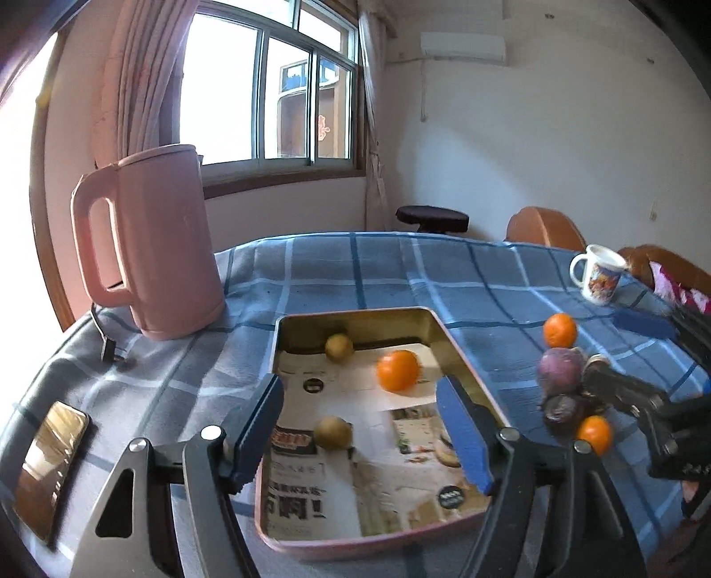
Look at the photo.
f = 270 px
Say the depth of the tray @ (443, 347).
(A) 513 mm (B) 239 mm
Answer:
(B) 239 mm
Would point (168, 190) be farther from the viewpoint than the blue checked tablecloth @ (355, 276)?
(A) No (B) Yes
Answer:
(A) No
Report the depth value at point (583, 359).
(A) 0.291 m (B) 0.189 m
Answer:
(B) 0.189 m
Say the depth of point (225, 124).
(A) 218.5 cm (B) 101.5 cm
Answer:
(B) 101.5 cm
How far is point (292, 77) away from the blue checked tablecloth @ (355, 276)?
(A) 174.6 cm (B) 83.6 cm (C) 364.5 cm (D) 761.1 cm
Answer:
(A) 174.6 cm
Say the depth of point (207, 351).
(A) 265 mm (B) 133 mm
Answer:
(A) 265 mm
